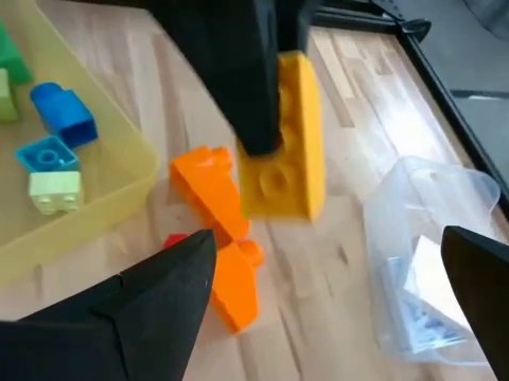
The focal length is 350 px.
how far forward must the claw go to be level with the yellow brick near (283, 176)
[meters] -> Roughly 0.030 m.
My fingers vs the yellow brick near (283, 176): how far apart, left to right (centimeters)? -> 1.9 cm to the left.
